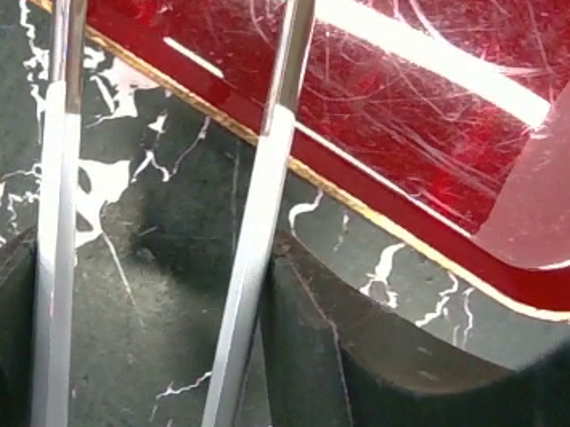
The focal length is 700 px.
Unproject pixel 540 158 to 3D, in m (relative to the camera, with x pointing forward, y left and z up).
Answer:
(0.205, -0.070, 0.016)

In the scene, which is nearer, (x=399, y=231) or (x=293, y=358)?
(x=293, y=358)

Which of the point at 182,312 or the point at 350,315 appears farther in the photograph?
the point at 182,312

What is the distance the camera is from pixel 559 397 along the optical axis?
39 millimetres

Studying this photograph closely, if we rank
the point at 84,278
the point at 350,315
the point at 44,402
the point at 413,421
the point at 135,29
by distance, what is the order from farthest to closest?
the point at 84,278 > the point at 135,29 > the point at 44,402 > the point at 350,315 > the point at 413,421

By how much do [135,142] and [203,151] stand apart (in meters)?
0.020

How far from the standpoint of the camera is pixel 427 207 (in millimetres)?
207

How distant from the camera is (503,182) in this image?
0.206 m

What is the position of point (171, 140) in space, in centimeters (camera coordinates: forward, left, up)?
(20.3, 3.4, 2.2)

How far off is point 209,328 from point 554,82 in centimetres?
12.1

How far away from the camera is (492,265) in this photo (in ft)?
0.675

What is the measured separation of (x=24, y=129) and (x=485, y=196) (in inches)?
5.35

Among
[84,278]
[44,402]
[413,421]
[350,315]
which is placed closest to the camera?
[413,421]

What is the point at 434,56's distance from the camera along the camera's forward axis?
19.8 cm

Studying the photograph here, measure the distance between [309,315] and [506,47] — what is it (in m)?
0.132

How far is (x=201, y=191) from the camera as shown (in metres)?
0.206

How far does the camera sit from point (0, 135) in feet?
0.658

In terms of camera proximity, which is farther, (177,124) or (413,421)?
(177,124)

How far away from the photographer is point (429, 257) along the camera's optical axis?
0.657 ft

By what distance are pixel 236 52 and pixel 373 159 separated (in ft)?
0.163

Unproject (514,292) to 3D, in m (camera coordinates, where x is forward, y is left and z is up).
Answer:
(0.200, -0.061, -0.021)

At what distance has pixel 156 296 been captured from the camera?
213mm

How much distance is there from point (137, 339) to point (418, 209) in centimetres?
9.3
